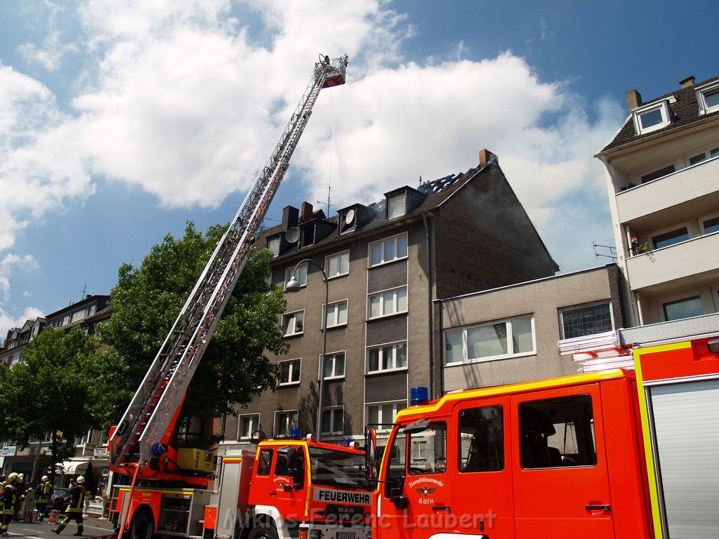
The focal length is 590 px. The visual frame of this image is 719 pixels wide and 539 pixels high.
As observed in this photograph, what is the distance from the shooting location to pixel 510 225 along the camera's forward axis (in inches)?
1126

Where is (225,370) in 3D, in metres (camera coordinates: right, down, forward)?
(-4.86, 3.69, 21.38)

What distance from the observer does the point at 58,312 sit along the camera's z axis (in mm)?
57000

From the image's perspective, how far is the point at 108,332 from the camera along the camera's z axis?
830 inches

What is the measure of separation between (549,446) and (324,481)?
17.4ft

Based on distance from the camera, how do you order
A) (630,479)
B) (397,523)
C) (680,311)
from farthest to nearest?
(680,311), (397,523), (630,479)

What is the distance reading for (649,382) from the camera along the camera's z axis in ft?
17.8

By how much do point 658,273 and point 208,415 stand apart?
51.8ft

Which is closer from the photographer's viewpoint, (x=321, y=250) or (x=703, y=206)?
(x=703, y=206)

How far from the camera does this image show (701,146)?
19.2m

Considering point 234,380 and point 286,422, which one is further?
point 286,422

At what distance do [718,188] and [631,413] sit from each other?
14.7 m

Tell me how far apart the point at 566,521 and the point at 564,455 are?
2.10 feet

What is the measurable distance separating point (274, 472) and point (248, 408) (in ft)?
57.8

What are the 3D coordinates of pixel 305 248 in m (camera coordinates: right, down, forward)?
(-2.68, -1.02, 28.95)

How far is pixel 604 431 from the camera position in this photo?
5625 mm

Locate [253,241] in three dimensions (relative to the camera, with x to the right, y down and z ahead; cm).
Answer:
(-312, -84, 1739)

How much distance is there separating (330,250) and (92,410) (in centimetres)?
1217

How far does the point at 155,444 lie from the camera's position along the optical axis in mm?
13461

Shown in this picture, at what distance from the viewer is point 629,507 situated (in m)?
5.21

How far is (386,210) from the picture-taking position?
27438 mm

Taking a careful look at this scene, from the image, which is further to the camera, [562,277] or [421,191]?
[421,191]

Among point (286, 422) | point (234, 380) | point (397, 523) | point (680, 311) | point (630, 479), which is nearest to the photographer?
point (630, 479)
